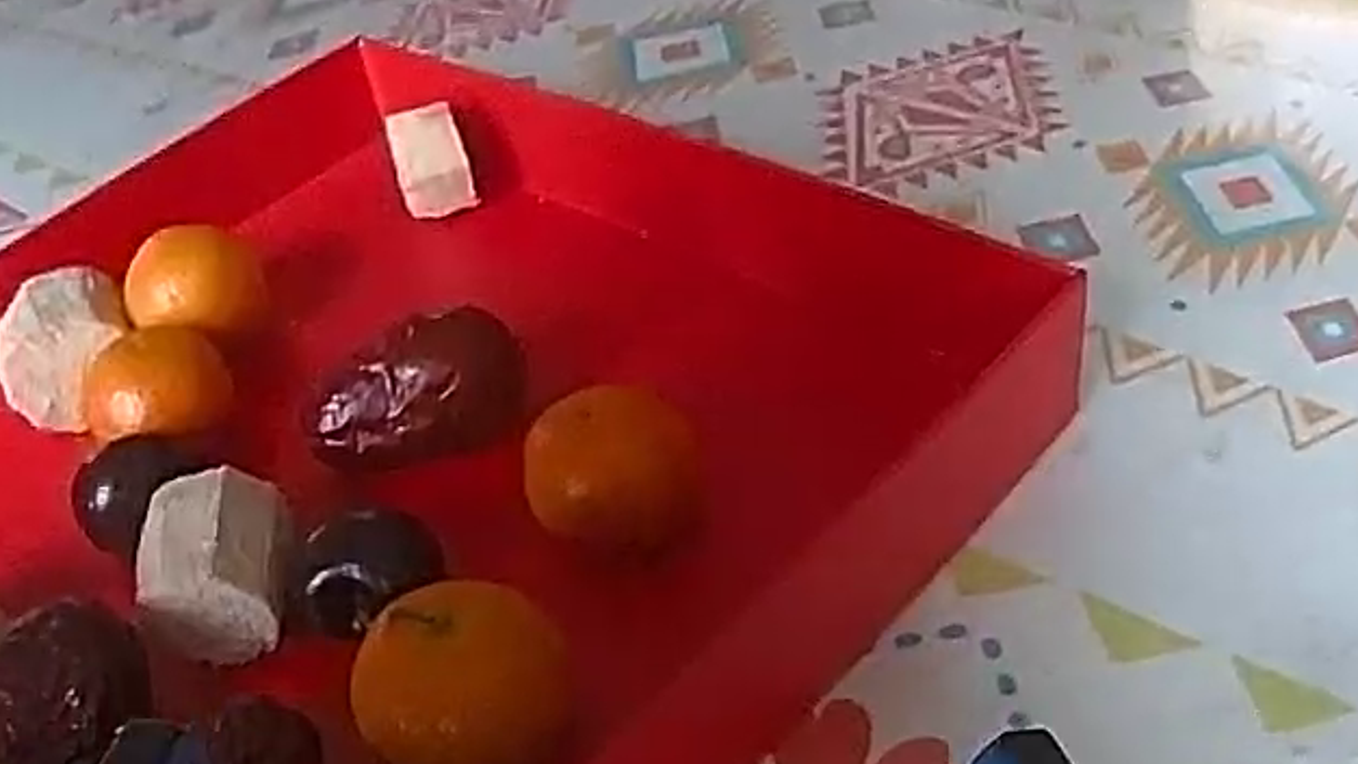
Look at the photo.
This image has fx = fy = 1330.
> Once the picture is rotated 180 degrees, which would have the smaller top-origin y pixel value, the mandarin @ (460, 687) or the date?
The mandarin.
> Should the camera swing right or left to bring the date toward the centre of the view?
Left.
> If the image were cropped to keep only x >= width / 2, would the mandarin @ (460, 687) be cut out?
Yes.
